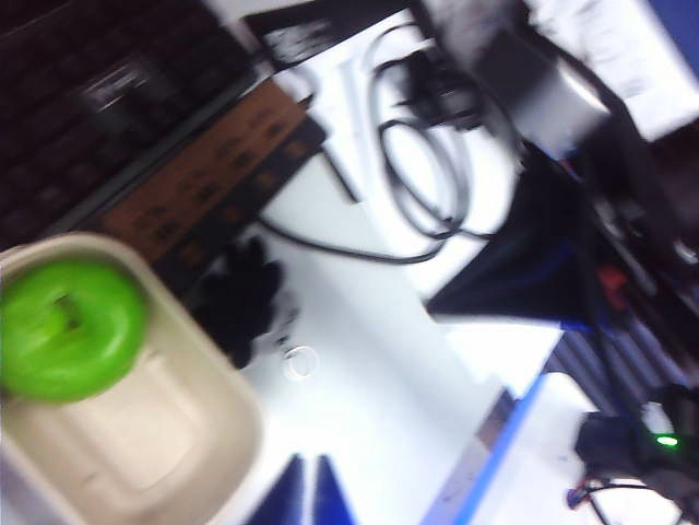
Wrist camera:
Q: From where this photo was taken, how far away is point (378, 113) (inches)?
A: Point (378, 113) sits about 20.6 inches away.
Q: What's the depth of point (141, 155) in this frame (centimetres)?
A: Estimated at 34.4 centimetres.
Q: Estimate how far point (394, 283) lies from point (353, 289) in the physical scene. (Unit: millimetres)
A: Around 47 millimetres, point to point.
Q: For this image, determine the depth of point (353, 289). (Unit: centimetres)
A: Maybe 44.3 centimetres.
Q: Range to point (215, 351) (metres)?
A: Maybe 0.313 metres.
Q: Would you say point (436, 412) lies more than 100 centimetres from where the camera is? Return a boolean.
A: False
